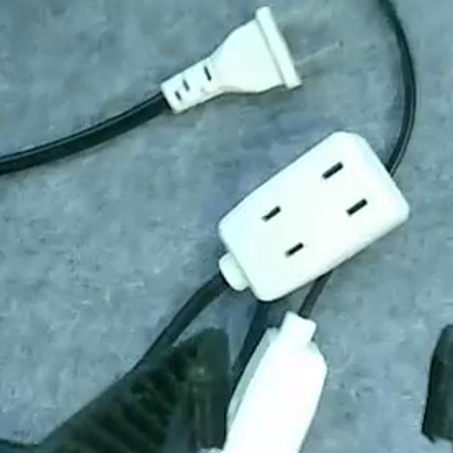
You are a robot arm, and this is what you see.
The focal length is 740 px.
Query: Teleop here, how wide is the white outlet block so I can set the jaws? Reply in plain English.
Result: Approximately 0.031 m.
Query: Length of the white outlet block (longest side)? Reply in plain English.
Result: Roughly 0.051 m.
